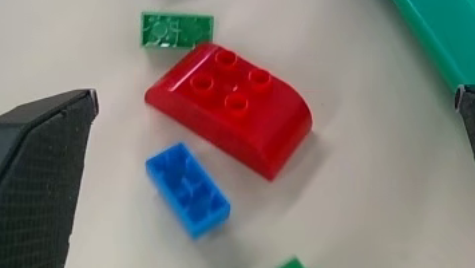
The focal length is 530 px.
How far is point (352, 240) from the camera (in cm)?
18.4
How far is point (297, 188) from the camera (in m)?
0.197
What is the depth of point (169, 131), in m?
0.210
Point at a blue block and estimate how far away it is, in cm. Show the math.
Pixel: (189, 190)
Opposite edges: (162, 151), (214, 226)
Apparent span = √((214 - 162)² + (226 - 151)²) = 91 px
Physical span ≈ 3.2 cm
Depth = focal length × physical span / apparent span = 530 × 3.2 / 91 = 18.6 cm
